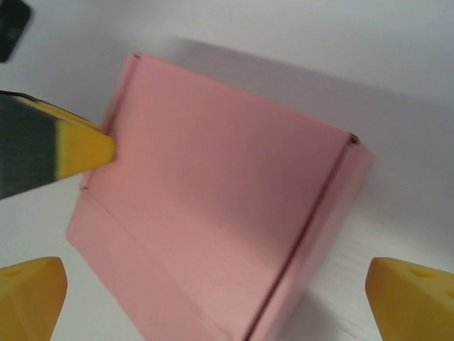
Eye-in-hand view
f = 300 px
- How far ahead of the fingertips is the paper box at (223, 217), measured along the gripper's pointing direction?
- Still 4.9 cm.
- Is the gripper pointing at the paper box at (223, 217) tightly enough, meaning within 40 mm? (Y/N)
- Y
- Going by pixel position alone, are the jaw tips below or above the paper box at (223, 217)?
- In the photo, the jaw tips are below the paper box at (223, 217).
